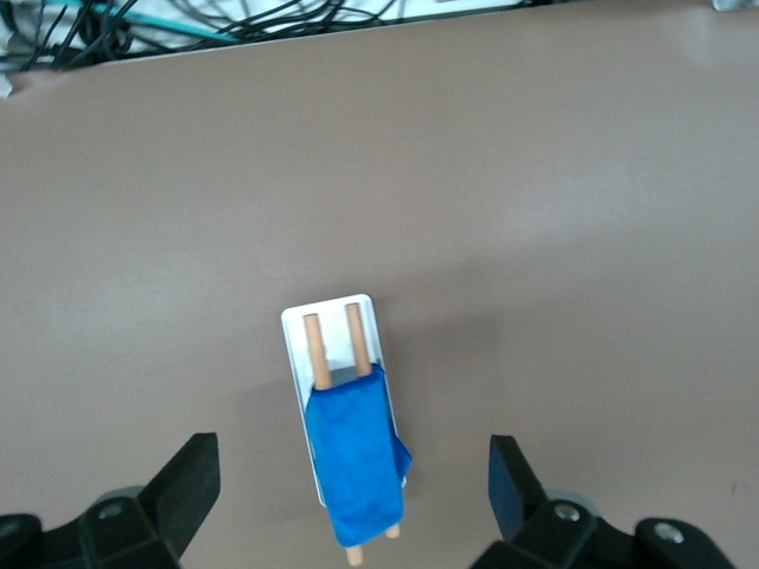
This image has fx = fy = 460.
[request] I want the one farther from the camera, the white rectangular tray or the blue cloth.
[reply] the white rectangular tray
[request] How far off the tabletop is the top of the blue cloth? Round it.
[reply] 14 cm
